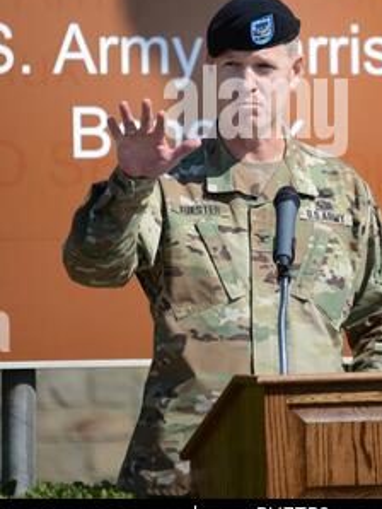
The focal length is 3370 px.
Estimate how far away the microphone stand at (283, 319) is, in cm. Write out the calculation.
Edges: (286, 253), (280, 375)
Real span ~ 27.8 cm
Span in the image = sqrt((286 - 280)**2 + (375 - 253)**2) = 122 px
Depth = focal length * real span / span in the image = 3370 * 27.8 / 122 = 767.9 cm
